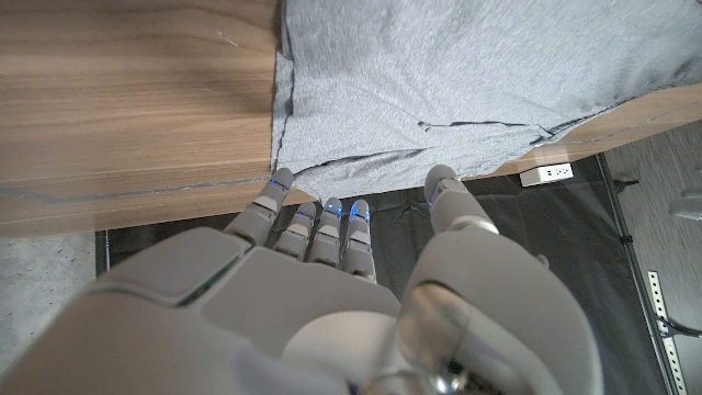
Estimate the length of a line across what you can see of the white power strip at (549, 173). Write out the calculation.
Physical span ≈ 15.8 cm
Edges: (522, 179), (571, 169)
Span in pixels = √((571 - 522)² + (179 - 169)²) = 50 px
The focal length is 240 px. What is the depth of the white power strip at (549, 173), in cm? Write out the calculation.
Depth = focal length · physical span / span in pixels = 240 · 15.8 / 50 = 75.8 cm
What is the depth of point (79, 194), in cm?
33.8
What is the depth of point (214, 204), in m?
0.513
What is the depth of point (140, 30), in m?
0.132
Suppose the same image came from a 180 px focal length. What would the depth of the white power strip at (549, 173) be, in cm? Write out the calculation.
Depth = focal length · physical span / span in pixels = 180 · 15.8 / 50 = 56.9 cm
